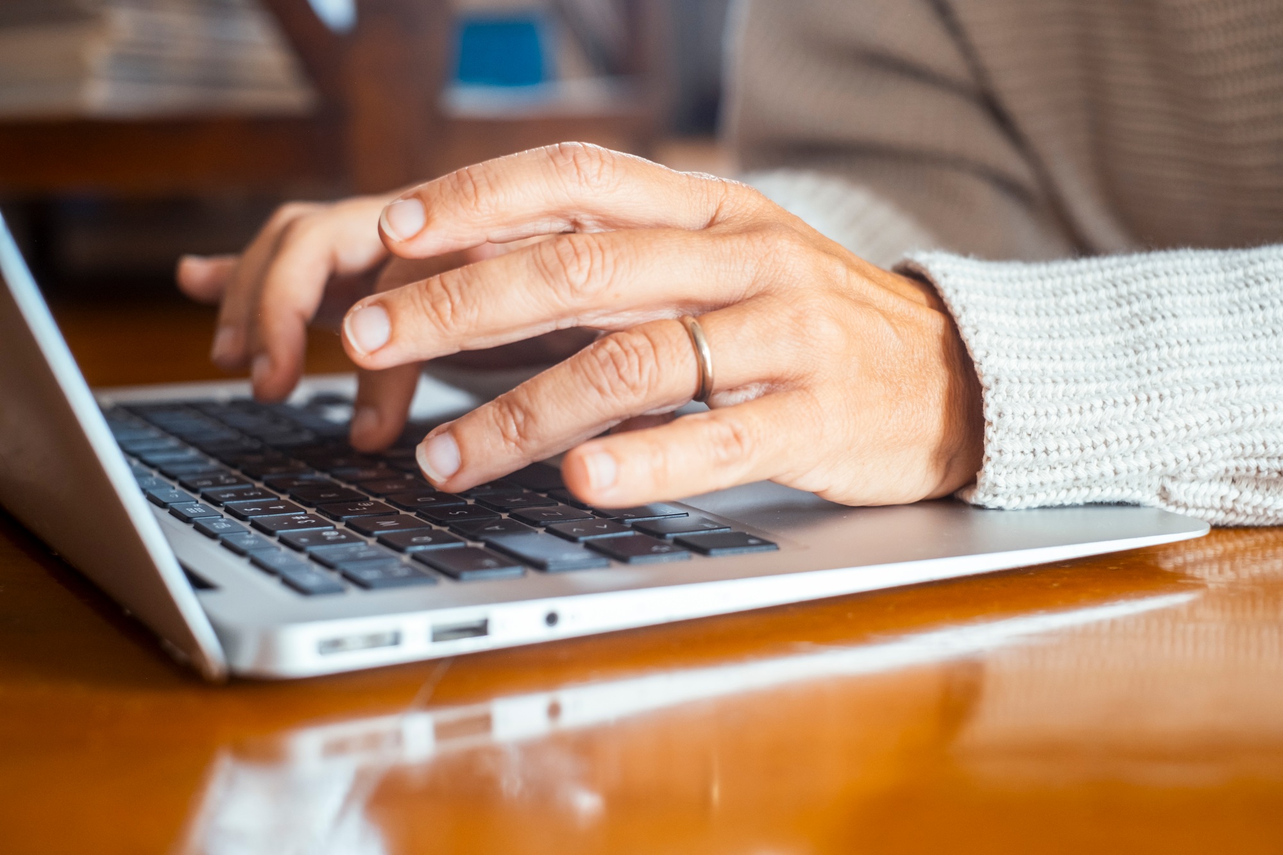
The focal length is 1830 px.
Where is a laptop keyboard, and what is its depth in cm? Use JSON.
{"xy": [381, 503], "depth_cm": 42.5}
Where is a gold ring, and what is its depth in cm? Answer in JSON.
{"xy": [700, 358], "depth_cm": 41.2}
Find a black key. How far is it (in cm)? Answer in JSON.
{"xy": [546, 552], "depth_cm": 37.7}
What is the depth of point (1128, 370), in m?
0.45
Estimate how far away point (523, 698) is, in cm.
34.5
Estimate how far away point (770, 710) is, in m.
0.34
